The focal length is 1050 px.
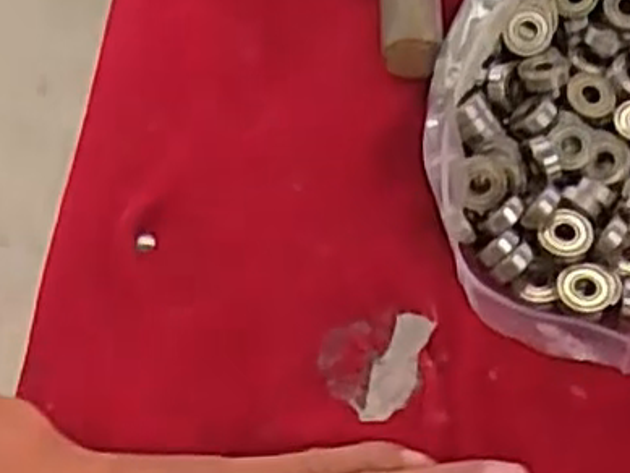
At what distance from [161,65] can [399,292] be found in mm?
173

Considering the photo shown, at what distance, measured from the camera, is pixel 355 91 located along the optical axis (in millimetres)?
478

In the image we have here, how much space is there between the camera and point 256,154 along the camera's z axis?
1.530 feet

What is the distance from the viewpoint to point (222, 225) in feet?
1.456

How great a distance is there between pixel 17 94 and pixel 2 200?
158mm

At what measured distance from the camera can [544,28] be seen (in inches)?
17.73

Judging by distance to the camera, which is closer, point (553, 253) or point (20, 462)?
point (20, 462)

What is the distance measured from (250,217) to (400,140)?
7.4 cm

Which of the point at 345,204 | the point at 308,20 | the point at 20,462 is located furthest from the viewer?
the point at 308,20

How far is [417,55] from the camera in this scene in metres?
0.462

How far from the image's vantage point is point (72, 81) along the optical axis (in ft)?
4.932

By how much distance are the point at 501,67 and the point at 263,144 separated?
4.37 inches

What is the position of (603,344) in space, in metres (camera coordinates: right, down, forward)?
(0.110, 0.041, 0.395)

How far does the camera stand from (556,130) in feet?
1.383

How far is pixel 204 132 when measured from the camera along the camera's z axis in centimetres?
47.6

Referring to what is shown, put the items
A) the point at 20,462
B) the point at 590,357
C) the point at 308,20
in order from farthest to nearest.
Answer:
the point at 308,20, the point at 590,357, the point at 20,462

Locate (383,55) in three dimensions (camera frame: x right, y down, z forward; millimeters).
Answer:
(31, -81, 466)

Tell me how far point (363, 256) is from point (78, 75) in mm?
1160

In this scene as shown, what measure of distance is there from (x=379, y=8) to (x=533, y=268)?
159 millimetres

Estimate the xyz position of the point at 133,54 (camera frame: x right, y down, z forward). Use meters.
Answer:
(-0.088, -0.089, 0.509)

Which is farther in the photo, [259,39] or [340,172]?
[259,39]

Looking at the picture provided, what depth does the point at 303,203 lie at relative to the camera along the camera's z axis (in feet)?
1.466
